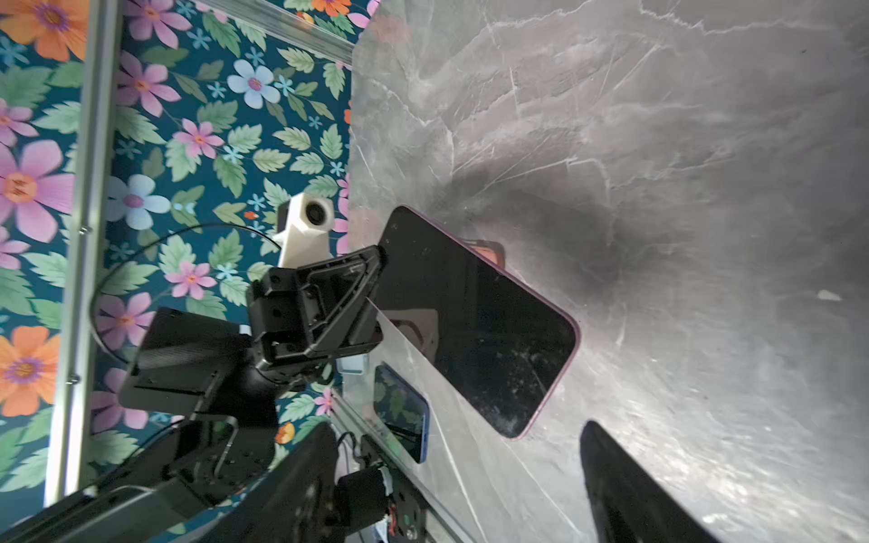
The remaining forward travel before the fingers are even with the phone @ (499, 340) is 2.6 inches.
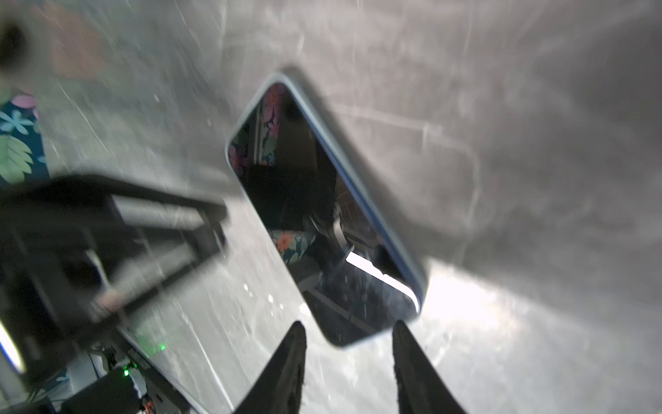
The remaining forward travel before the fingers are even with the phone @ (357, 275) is 1.8 inches.
